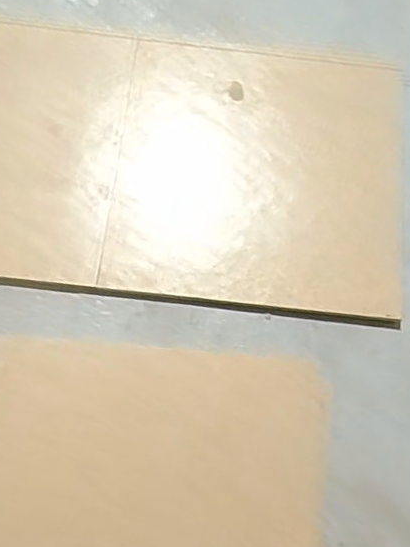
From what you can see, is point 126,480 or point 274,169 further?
point 274,169

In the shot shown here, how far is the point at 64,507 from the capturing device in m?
0.494

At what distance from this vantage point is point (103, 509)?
498 millimetres

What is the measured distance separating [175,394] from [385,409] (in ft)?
0.647

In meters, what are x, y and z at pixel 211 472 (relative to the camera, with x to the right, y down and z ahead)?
(0.006, 0.176, 0.510)

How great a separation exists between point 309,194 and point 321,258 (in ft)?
0.226

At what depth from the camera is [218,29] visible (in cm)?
66.4

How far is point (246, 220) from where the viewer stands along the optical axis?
585 millimetres

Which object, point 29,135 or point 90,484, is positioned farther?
point 29,135

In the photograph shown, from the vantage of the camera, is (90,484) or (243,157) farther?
(243,157)

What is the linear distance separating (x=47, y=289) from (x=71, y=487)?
0.607 feet

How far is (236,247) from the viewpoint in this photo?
57.5 centimetres

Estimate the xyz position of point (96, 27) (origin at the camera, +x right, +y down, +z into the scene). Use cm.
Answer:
(-12.2, -27.8, 65.5)

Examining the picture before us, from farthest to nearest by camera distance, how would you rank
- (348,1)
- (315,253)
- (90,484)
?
(348,1)
(315,253)
(90,484)

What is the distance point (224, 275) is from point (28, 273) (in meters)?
0.190

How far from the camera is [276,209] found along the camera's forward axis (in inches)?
23.23

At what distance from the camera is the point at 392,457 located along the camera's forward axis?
0.528m

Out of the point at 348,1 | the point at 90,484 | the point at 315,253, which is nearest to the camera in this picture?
the point at 90,484

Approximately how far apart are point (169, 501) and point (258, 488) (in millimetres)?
79

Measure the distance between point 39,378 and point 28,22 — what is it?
40.2cm

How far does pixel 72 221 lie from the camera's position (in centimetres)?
57.8

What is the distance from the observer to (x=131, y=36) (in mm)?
649

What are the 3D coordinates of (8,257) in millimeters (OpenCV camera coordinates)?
(-191, -16, 565)
